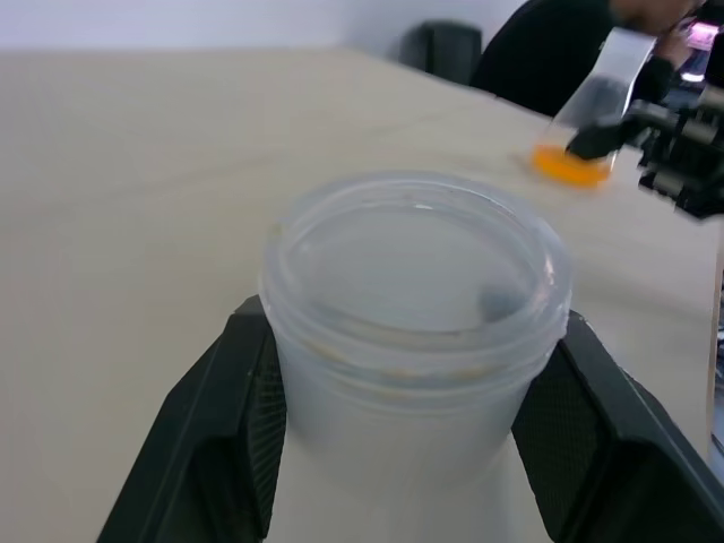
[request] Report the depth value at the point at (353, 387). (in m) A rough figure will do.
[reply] 0.06 m, roughly.
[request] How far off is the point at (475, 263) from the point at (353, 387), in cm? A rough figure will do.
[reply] 3 cm or so.
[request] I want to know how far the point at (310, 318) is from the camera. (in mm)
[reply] Estimated at 63 mm.
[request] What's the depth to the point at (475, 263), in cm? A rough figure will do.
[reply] Roughly 8 cm.
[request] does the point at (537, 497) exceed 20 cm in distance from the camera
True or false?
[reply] false
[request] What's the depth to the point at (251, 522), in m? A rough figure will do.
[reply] Approximately 0.07 m.
